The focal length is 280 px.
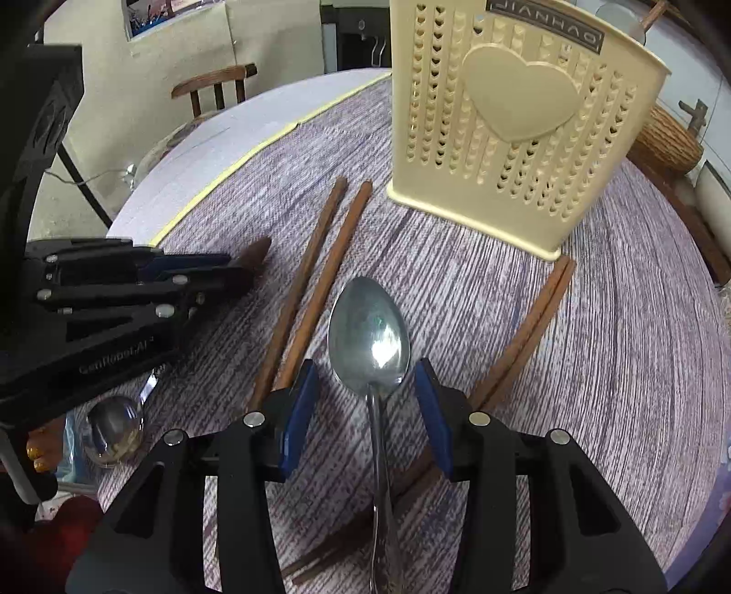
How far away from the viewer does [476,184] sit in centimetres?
15.0

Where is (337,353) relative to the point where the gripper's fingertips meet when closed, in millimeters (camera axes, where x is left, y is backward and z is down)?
(14, 4, -10)

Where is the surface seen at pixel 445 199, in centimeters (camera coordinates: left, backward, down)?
(-5.1, -17.1, -6.2)

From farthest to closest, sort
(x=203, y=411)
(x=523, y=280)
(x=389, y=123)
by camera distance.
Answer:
(x=389, y=123) → (x=523, y=280) → (x=203, y=411)

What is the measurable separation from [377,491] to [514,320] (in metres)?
0.112

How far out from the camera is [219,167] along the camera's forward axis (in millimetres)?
222

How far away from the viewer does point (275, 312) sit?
0.475 feet

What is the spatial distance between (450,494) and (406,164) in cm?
18.2

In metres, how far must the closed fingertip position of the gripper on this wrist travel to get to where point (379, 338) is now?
0.019

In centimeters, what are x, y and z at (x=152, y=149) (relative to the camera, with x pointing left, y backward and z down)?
(56.1, -50.3, -38.2)

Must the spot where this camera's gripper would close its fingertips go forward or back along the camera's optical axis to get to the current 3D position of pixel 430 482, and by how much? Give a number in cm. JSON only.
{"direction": "back", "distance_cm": 3.0}

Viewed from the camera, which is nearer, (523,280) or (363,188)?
(523,280)

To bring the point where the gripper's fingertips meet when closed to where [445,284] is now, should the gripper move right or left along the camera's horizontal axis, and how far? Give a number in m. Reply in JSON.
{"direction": "right", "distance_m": 0.043}

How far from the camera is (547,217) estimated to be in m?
0.141

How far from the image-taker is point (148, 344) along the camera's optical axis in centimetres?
6.8

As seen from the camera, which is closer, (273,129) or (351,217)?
(351,217)

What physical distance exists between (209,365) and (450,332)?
0.416 feet

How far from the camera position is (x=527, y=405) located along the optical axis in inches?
4.58

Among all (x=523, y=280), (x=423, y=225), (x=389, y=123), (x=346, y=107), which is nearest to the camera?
(x=523, y=280)

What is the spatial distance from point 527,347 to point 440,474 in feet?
0.255

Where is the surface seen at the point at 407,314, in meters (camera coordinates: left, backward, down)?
(-0.021, -0.144, 0.010)

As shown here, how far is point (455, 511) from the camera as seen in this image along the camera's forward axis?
9.2cm

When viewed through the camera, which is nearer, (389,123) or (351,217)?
(351,217)

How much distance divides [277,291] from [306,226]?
5.0 centimetres

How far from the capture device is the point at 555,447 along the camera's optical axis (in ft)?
0.187

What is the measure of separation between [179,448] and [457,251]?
168 millimetres

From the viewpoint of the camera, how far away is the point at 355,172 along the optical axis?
20.7 cm
